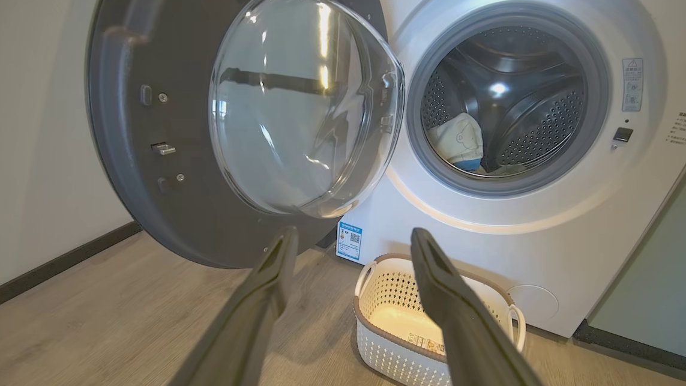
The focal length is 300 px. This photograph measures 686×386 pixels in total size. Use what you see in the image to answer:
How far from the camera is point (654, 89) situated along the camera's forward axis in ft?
1.36

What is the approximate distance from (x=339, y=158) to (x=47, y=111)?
76.5 cm

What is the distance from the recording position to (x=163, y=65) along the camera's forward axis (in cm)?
26.1

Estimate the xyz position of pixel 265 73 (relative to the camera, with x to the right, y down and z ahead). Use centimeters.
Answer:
(-8.7, -13.5, 33.8)

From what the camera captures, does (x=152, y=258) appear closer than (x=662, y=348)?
No

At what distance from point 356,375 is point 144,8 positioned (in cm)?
65.7

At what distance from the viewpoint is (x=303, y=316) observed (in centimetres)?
71.6

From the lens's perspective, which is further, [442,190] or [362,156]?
[442,190]

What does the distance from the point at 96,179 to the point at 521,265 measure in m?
1.13

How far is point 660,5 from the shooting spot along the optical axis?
363 mm

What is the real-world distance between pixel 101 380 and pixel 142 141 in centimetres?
58.5

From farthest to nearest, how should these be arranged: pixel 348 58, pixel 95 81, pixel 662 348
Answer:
pixel 662 348 > pixel 348 58 > pixel 95 81

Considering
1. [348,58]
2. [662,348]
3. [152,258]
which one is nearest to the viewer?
[348,58]

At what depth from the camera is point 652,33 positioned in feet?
1.26

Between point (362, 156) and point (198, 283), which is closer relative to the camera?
point (362, 156)

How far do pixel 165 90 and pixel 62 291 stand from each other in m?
0.82

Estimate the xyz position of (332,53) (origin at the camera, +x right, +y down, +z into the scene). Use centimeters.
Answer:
(-1.3, -18.6, 39.4)

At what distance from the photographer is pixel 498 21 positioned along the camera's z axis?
480mm

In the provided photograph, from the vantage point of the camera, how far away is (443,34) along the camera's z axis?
526mm

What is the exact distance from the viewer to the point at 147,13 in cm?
23.8

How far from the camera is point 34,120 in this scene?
2.299 feet

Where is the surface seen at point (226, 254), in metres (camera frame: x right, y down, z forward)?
(-0.148, 0.079, 0.383)

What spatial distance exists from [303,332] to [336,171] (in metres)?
0.40
